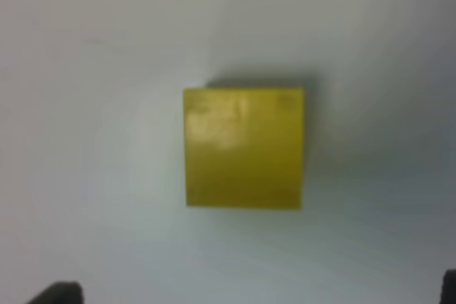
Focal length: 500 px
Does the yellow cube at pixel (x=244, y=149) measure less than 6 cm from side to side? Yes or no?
yes
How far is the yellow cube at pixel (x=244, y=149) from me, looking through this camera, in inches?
6.5 in
